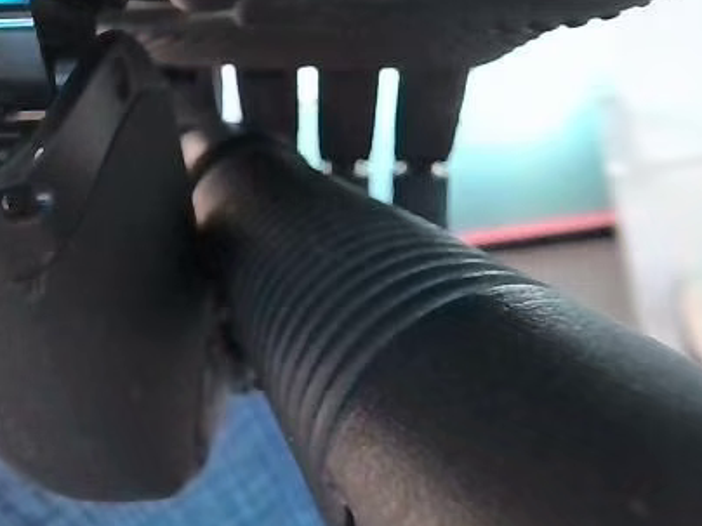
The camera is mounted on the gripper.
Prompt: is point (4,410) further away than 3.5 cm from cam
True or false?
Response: true

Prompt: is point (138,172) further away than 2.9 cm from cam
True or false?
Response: true

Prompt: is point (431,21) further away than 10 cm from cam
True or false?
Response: false

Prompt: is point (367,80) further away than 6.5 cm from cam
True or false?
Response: true

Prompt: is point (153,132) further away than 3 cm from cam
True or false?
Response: true

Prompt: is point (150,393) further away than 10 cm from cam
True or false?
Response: false

